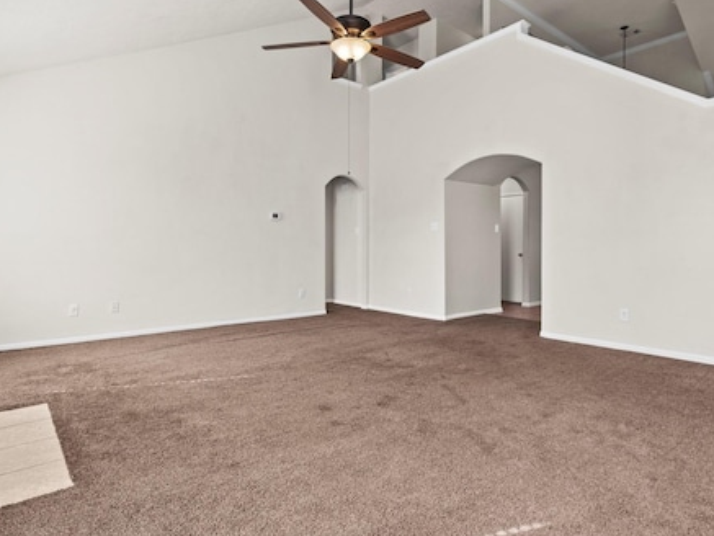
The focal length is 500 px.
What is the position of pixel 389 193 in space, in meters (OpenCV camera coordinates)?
(0.48, -1.12, 7.41)

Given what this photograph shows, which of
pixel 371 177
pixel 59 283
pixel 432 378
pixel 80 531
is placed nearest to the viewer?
pixel 80 531

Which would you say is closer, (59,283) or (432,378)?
(432,378)

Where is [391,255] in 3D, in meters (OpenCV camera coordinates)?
(0.51, -0.19, 7.43)

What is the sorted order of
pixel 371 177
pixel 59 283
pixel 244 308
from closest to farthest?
pixel 59 283, pixel 244 308, pixel 371 177

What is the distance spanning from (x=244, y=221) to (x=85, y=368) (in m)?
2.72

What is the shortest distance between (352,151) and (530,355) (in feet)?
13.6

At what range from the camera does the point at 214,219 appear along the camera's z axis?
20.1ft

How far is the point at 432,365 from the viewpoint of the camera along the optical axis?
172 inches

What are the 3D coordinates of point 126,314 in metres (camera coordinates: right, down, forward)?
(-2.60, 0.52, 5.56)

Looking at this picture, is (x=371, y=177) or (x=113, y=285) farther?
(x=371, y=177)

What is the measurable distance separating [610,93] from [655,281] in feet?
6.25

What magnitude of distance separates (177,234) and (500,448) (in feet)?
14.8

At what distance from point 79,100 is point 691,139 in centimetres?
602

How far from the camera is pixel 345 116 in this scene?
736cm

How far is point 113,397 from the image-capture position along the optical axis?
3.49m

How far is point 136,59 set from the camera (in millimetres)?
5437

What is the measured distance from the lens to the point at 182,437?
2.79 meters

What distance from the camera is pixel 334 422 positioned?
119 inches

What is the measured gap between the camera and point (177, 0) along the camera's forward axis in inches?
168

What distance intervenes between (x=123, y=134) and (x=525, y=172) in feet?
19.4

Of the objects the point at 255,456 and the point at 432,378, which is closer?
the point at 255,456

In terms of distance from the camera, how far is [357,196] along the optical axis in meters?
7.87
